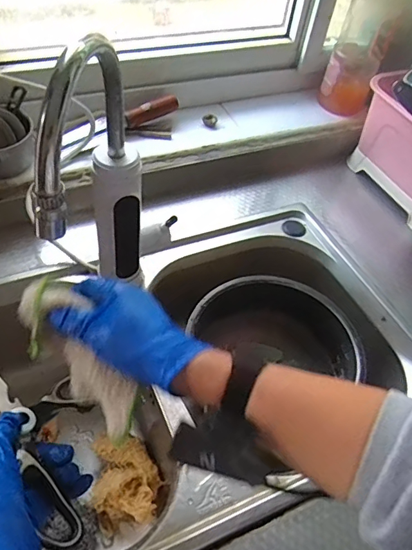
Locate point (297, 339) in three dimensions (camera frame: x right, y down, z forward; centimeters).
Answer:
(14.5, 10.2, 75.1)

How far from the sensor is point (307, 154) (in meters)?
0.86

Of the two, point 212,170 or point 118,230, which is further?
point 212,170

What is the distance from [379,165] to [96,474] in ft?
2.21

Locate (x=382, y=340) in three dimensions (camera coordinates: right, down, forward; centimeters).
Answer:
(24.3, 9.0, 65.5)

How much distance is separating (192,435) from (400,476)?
0.14 metres

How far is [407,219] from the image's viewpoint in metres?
0.79

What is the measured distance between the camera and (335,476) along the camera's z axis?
324 mm

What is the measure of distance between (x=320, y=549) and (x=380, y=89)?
664 mm

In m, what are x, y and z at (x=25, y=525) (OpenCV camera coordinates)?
(-0.132, 0.183, 0.340)

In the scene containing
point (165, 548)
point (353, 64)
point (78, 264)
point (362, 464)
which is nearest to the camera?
point (362, 464)

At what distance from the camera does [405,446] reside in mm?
295

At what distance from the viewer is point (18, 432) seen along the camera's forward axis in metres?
0.40

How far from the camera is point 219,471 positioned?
0.32 metres

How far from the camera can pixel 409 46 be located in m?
0.82

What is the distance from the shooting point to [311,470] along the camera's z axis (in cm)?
33.3

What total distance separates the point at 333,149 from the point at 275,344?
375 millimetres

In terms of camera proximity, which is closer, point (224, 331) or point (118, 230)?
point (118, 230)

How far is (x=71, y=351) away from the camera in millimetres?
401

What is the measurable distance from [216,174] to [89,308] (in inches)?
22.10

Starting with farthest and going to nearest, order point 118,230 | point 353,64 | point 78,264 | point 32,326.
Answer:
point 353,64
point 78,264
point 118,230
point 32,326

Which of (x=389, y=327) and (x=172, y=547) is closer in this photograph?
(x=172, y=547)

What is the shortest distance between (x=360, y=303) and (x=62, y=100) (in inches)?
20.39
